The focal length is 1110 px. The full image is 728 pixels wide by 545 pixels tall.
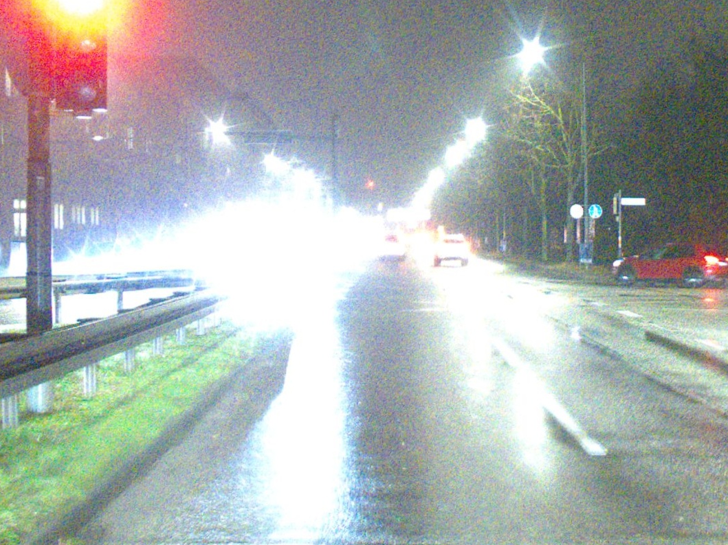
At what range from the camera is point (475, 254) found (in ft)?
201

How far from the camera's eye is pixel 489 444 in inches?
328

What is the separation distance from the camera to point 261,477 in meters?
7.45

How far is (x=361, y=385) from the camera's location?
12.1m

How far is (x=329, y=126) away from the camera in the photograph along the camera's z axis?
4198 centimetres

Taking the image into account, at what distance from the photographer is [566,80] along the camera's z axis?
55470 millimetres

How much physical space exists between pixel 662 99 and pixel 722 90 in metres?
5.85

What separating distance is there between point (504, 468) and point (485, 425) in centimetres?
183

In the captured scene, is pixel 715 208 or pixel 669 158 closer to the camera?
pixel 715 208

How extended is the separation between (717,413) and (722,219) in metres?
53.6

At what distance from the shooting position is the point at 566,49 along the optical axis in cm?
5747

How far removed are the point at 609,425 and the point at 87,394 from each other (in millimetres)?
4438

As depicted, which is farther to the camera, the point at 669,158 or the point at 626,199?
the point at 669,158

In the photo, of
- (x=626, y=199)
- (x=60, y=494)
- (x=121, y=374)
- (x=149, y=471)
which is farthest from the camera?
(x=626, y=199)

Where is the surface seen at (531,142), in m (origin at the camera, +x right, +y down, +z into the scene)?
(8.64, -6.38, 56.60)

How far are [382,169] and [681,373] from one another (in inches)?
1171

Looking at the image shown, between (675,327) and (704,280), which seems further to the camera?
(704,280)

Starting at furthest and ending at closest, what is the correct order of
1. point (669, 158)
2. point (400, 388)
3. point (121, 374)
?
point (669, 158) → point (400, 388) → point (121, 374)

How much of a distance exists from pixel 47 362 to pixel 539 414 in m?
4.70

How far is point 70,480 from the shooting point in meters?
6.25

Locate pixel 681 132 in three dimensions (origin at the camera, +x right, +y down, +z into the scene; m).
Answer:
(20.80, -8.78, 71.49)

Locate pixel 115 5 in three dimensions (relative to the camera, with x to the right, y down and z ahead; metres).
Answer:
(-1.95, -2.01, 8.84)

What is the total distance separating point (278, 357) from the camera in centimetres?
1451
